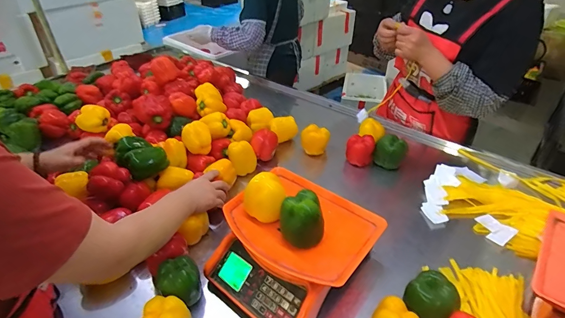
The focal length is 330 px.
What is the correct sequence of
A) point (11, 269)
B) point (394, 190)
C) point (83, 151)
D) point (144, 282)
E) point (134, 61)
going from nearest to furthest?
1. point (11, 269)
2. point (144, 282)
3. point (83, 151)
4. point (394, 190)
5. point (134, 61)

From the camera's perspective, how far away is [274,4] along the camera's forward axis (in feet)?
4.92

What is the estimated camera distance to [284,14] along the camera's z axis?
1.57 meters

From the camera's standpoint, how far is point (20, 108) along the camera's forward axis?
1261 millimetres

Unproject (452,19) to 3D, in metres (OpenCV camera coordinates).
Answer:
(0.494, -0.406, 0.974)

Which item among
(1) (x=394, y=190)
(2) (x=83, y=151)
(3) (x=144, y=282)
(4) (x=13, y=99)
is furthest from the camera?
(4) (x=13, y=99)

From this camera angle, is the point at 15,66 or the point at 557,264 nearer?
the point at 557,264

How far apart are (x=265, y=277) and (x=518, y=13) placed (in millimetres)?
906

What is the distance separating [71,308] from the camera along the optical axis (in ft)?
2.21

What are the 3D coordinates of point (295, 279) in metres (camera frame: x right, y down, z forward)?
(0.023, 0.211, 0.588)

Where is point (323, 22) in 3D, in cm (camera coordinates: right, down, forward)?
(32.6, -109.8, 266.3)

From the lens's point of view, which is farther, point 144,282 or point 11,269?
point 144,282

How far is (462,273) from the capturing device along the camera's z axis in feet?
2.32

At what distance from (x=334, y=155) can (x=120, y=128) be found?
66.3 centimetres

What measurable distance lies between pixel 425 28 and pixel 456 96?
0.24 metres

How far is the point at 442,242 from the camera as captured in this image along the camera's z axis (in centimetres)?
79.0

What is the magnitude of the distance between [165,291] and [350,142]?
25.47 inches

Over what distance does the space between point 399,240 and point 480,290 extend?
18.4cm

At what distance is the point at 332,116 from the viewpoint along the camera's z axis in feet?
4.01

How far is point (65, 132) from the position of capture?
3.899ft

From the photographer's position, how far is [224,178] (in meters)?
0.87

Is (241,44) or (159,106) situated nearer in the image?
(159,106)

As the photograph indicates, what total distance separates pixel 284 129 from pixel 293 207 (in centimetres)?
52.6
